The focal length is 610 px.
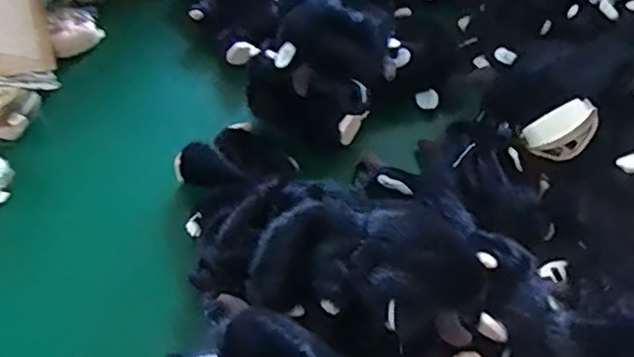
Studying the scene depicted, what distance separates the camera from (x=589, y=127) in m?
0.489

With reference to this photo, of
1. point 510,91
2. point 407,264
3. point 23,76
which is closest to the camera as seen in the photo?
point 407,264

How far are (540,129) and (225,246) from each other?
24.9 centimetres

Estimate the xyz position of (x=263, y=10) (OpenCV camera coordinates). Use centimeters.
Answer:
(-4.8, -14.6, 52.0)

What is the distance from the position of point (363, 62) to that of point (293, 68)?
51mm

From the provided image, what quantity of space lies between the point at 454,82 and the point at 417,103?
0.111 ft

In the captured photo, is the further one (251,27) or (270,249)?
(251,27)

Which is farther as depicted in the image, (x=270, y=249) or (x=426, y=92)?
(x=426, y=92)

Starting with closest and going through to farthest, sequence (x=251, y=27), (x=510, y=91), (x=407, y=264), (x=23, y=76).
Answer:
(x=407, y=264)
(x=23, y=76)
(x=510, y=91)
(x=251, y=27)

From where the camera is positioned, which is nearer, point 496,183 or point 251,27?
point 496,183

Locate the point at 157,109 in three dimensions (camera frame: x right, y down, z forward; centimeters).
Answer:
(-13.5, -5.8, 50.2)

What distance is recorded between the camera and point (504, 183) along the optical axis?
43.6 cm

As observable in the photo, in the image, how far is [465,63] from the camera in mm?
524

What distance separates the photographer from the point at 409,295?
359mm

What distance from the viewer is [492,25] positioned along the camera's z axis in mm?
551

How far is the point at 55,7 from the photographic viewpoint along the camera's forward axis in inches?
19.86

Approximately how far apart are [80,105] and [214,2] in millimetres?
145

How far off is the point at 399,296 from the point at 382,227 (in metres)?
0.040

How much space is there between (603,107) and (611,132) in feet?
0.065

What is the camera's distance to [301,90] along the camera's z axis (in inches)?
17.46

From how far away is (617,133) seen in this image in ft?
1.564

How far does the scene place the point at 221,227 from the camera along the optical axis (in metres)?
0.410

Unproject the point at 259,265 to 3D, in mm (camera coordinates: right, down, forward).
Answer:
(-36, 51, 370)
